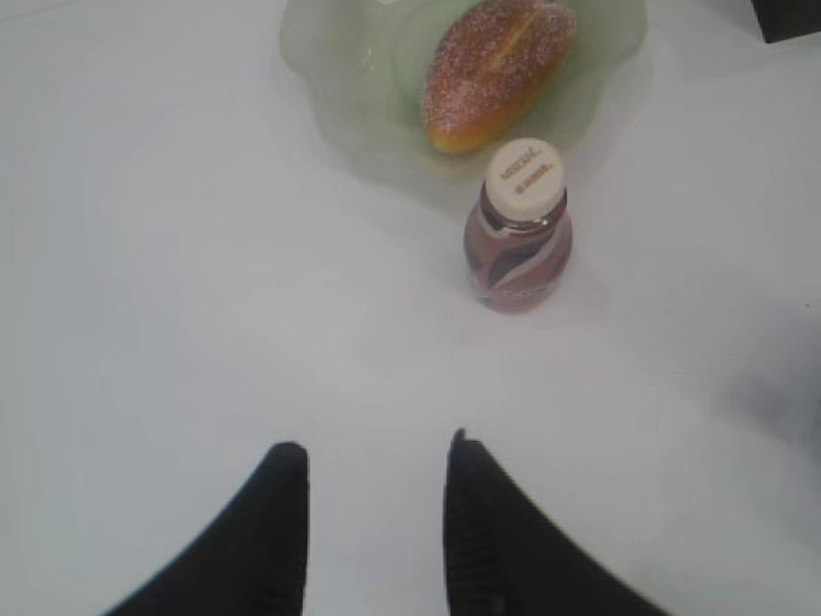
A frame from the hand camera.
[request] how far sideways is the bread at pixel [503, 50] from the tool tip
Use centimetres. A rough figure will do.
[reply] right: 8 centimetres
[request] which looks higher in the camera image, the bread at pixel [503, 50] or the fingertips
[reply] the bread at pixel [503, 50]
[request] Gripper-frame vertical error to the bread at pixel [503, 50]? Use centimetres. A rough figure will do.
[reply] up: 6 centimetres
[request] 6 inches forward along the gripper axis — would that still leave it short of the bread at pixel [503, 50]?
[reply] yes
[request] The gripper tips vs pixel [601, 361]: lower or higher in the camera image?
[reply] lower
